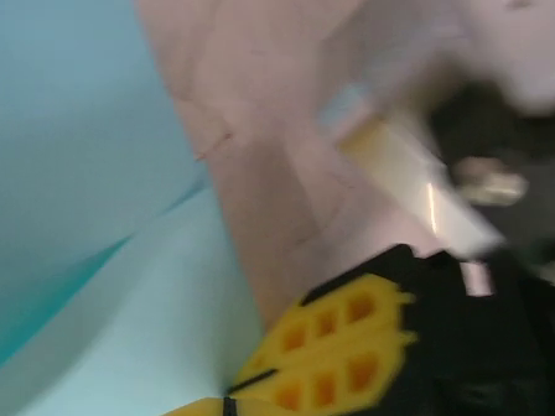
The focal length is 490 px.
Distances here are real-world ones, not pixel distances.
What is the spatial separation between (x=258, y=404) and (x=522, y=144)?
5.7 centimetres

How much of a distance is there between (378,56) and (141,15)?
5.7cm

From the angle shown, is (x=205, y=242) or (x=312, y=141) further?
(x=312, y=141)

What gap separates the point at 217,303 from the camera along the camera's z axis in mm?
139

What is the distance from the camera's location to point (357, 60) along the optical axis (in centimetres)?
8.4

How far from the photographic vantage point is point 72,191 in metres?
0.10

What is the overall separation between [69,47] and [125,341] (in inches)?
2.76

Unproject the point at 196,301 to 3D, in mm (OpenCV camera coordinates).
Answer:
(-23, 26, 133)

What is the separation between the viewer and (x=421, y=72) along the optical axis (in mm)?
65

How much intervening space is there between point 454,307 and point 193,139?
7.4cm

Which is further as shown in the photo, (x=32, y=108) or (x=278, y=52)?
(x=278, y=52)

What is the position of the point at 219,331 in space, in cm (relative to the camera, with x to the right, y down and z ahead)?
(-1.7, 3.6, 14.1)

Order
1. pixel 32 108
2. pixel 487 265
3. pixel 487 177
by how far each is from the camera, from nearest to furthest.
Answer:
pixel 487 177
pixel 32 108
pixel 487 265

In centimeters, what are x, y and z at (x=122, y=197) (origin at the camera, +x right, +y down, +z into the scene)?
(-3.6, -0.2, 11.1)

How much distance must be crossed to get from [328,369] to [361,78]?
3.04 inches

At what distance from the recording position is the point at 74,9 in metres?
0.10

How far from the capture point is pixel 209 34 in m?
0.12

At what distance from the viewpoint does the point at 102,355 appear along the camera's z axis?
0.11 m

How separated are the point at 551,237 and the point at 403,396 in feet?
0.16

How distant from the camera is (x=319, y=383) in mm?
125

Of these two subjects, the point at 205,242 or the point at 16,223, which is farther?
the point at 205,242

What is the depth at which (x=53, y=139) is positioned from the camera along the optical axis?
0.10 m

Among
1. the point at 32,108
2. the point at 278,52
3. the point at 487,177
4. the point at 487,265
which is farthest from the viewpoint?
the point at 278,52
